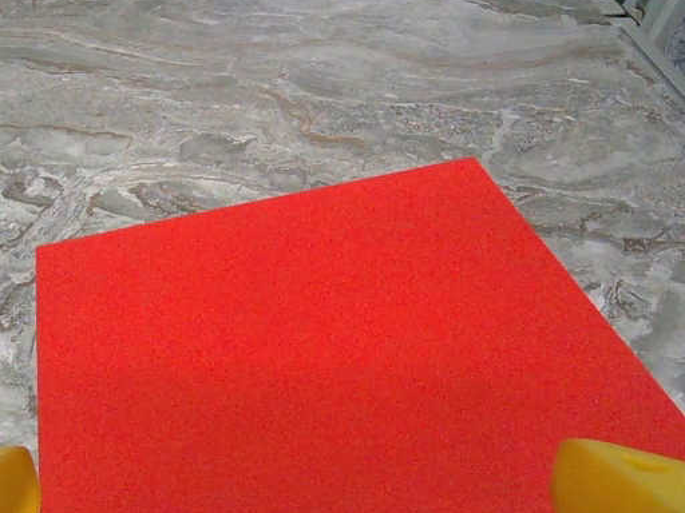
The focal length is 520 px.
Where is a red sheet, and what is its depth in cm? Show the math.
Position in the image: (320, 390)
Edge pixels: (39, 381), (647, 374)
Apparent size = sqrt((647 - 39)^2 + (381 - 374)^2) = 608 px
Real size: about 19.9 cm
Distance = focal length * real size / apparent size = 520 * 19.9 / 608 = 17.0 cm
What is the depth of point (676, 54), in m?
0.38
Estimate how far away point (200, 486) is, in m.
0.15
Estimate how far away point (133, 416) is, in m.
0.16
